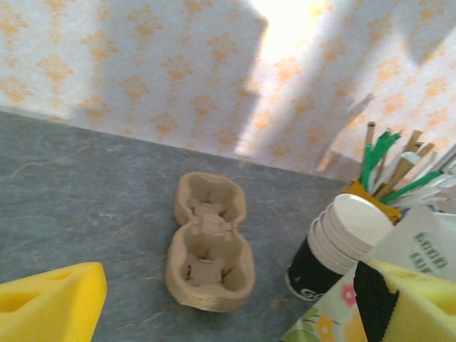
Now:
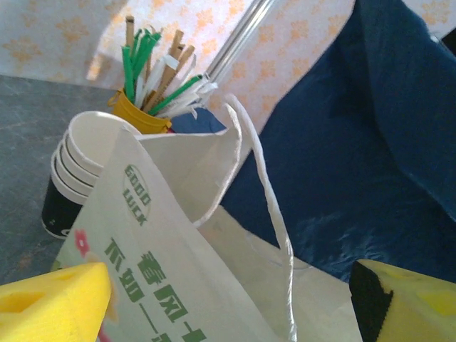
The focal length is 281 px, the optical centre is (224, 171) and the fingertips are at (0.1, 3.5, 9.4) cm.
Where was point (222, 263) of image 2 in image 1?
out of view
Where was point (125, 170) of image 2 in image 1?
[415, 237]
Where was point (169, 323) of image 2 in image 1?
out of view
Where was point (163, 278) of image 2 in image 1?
out of view
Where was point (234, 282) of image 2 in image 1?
out of view
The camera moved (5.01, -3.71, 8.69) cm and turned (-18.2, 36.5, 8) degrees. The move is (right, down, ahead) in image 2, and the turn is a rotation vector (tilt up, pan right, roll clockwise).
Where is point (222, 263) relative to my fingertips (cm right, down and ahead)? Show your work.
Match in image 1: out of view, so can't triangulate
Estimated depth ≈ 13.9 cm
Right of the camera = (x - centre x) · depth / focal length = (222 - 224) · 13.9 / 281 = -0.1 cm
Down from the camera = (y - centre y) · depth / focal length = (263 - 171) · 13.9 / 281 = 4.6 cm
Offset = (right, down, depth) - fingertips = (-0.1, 4.6, 13.9) - (0.1, 3.5, 9.4) = (-0.2, 1.1, 4.5) cm
If I closed now, would that point be between the fingertips? no
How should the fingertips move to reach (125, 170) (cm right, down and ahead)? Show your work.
Match in image 1: (415, 237)
Lens distortion: small
Without the rotation = (415, 237) rotated by (18.2, -36.5, -8) degrees = (211, 130)
Disparity in x = 211 - 125 = 86 px
Pixels from centre = 211 - 224 = -13 px
Depth = (focal length · move right - pixels from centre · move ahead) / disparity = (281 · 5.01 - (-13) · 8.69) / 86 = (1407.81 - (-112.97)) / 86 = 1520.78 / 86 = 17.7 cm
Right of the camera = (x - centre x) · depth / focal length = (125 - 224) · 17.7 / 281 = -6.2 cm
Down from the camera = (y - centre y) · depth / focal length = (170 - 171) · 17.7 / 281 = -0.1 cm
Offset = (right, down, depth) - fingertips = (-6.2, -0.1, 17.7) - (0.1, 3.5, 9.4) = (-6.3, -3.6, 8.3) cm
If I closed now, would that point be between the fingertips? no
